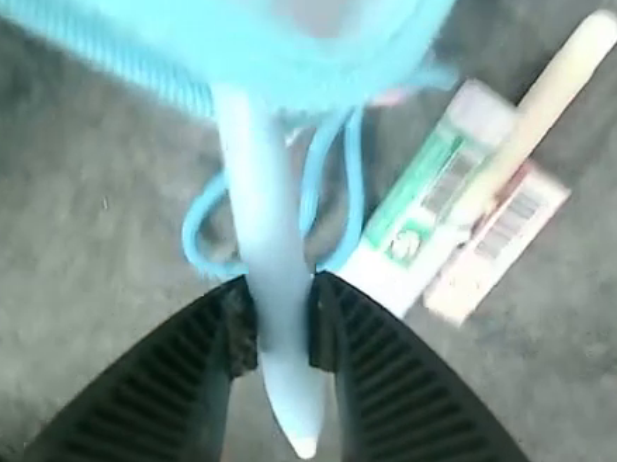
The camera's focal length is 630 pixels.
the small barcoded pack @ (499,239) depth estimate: 0.20 m
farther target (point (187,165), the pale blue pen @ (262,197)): point (187,165)
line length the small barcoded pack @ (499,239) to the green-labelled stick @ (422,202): 0.03 m
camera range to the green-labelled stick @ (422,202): 0.20 m
